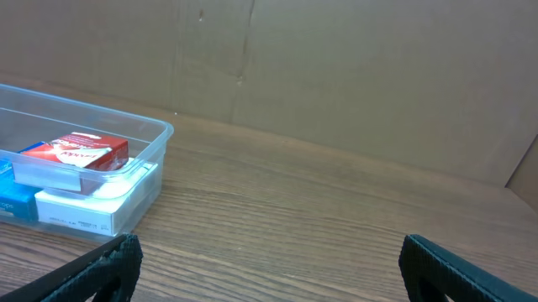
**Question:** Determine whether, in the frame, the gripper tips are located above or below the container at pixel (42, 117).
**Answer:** below

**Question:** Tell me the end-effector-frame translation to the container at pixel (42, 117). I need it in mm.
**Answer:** 307 to the left, 41 down and 279 forward

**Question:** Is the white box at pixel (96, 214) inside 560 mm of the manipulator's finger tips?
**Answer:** yes

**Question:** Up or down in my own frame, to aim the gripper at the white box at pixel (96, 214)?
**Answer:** down

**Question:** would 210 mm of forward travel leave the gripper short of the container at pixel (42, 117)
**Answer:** yes

